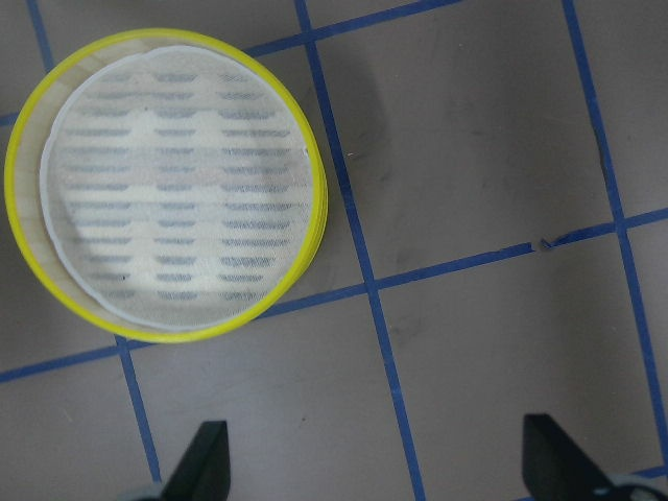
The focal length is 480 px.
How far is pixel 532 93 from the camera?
0.44 m

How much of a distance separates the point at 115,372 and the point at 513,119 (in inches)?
17.53

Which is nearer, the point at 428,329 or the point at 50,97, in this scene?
the point at 50,97

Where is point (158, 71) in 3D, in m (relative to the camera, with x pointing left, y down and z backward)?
(0.135, -0.130, -0.356)

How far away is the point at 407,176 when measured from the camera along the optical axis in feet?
1.47

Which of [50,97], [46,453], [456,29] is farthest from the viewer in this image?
[46,453]

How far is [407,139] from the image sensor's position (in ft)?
1.47

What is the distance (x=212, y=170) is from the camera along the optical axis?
365mm

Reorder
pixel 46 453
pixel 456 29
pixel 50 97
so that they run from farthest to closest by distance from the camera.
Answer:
pixel 46 453, pixel 456 29, pixel 50 97

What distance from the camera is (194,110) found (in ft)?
1.19

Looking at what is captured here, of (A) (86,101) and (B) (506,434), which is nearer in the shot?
(A) (86,101)

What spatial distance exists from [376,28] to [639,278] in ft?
1.10

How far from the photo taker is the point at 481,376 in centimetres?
45.7

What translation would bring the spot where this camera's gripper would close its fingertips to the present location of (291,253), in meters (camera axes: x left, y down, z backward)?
(0.048, -0.056, -0.208)

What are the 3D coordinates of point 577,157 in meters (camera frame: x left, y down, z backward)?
(-0.219, -0.083, -0.444)

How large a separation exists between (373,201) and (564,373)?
0.796 ft

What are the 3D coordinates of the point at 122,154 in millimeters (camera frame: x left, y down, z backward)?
(165, -70, -365)

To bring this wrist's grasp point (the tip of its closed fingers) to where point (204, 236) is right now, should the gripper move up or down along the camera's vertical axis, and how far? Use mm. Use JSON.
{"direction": "up", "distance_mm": 68}

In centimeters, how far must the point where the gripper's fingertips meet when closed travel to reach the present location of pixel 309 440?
33.2

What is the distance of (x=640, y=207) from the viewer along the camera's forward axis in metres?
0.45

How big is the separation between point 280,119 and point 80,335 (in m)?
0.29

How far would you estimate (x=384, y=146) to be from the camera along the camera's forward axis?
0.45 meters

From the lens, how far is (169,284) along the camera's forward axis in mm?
372

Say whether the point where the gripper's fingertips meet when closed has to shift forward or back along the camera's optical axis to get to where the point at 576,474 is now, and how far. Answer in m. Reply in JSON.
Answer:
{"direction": "back", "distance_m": 0.046}

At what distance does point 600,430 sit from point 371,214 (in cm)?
30.1

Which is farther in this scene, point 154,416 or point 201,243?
point 154,416

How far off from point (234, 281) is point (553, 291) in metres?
0.29
